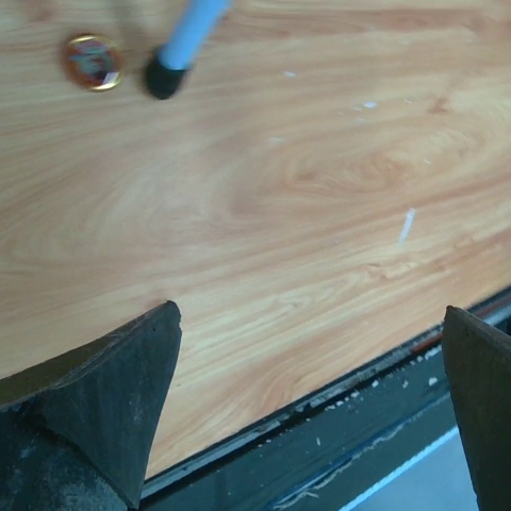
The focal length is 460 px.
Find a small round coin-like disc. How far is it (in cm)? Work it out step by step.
Pixel: (93, 59)
Edges: (64, 62), (122, 62)
Apparent size = 122 − 64 = 58 px
True size ≈ 2.6 cm
Depth = focal length × true size ÷ apparent size = 460 × 2.6 ÷ 58 = 20.6 cm
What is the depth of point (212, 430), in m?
0.321
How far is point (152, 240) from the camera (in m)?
0.260
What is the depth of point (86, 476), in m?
0.087
